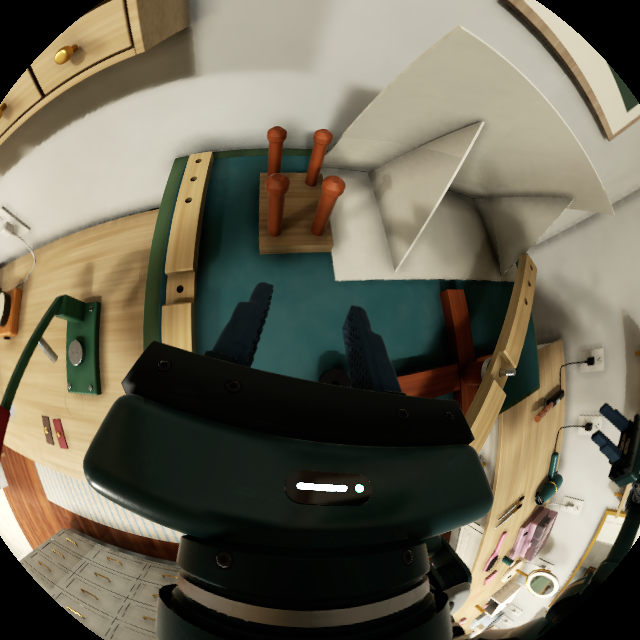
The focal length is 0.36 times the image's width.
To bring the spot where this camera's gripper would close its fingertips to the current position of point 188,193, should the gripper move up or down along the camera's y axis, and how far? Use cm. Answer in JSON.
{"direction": "up", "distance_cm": 15.8}

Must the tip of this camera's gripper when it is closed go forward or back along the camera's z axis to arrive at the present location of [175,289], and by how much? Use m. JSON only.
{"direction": "forward", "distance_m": 0.074}

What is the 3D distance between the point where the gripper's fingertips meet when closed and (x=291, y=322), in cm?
10.6

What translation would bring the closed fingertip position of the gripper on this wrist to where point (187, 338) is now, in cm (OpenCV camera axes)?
(-12.9, 2.7, 6.0)

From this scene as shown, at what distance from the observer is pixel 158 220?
0.26m

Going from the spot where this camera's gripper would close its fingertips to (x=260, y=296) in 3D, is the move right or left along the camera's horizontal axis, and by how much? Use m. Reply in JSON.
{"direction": "left", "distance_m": 0.026}

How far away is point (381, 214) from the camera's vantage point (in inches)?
11.90

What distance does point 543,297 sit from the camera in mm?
708

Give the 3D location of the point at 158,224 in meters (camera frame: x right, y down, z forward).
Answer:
(-0.228, -0.135, 0.254)

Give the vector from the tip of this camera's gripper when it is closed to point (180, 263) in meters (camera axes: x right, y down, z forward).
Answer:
(-0.149, -0.055, 0.071)

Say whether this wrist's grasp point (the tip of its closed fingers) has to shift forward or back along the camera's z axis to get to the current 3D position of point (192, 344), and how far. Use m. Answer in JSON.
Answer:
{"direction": "forward", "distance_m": 0.062}

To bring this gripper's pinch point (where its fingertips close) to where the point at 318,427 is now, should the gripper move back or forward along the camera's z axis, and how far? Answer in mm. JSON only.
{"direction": "back", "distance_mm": 98}

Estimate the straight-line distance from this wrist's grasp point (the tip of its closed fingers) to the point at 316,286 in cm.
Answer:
12.0

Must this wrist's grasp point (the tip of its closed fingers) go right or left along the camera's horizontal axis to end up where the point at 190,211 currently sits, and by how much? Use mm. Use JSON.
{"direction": "left", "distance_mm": 154}

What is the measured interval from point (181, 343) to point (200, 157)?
27.0 centimetres

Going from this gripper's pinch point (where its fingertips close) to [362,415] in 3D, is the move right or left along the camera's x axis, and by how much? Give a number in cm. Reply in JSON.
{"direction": "right", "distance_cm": 1.9}

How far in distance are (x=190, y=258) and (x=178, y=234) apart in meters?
0.04

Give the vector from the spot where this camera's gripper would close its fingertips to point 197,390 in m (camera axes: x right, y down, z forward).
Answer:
(-0.024, 0.026, -0.101)

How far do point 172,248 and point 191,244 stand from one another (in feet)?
0.08

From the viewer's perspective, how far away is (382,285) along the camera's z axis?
28.6 centimetres
